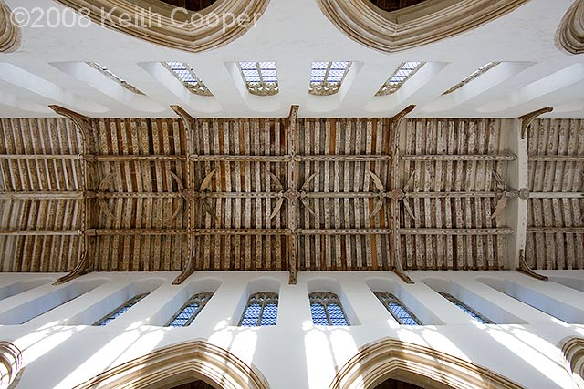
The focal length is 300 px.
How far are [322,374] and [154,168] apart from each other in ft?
25.4

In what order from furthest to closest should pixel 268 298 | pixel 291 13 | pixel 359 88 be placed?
pixel 268 298, pixel 359 88, pixel 291 13

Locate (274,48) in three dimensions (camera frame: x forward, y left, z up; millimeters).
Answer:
(4938, 296, 2431)

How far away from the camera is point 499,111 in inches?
312

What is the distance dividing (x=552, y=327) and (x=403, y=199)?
456 cm

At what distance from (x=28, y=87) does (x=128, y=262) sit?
17.8ft

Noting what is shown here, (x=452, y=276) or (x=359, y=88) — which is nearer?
(x=359, y=88)

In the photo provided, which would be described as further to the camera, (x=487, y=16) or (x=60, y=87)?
(x=60, y=87)

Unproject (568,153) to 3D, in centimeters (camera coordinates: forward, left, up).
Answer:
(907, -847, 126)

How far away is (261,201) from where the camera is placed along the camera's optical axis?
31.1 feet

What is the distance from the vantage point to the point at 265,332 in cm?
544

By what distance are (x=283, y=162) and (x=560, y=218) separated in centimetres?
889

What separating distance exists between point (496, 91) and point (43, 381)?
10.0m

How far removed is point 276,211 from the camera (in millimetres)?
9133

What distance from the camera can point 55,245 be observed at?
30.4 ft

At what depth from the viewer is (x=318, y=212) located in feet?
31.0

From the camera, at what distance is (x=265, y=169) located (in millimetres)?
9281

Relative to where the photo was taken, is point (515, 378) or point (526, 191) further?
point (526, 191)

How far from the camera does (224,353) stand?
193 inches

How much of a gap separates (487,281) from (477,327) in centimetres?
374

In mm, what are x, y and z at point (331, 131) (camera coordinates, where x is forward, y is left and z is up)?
(8977, -1201, 1906)

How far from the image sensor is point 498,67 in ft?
20.5

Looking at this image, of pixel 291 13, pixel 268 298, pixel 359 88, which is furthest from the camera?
pixel 268 298
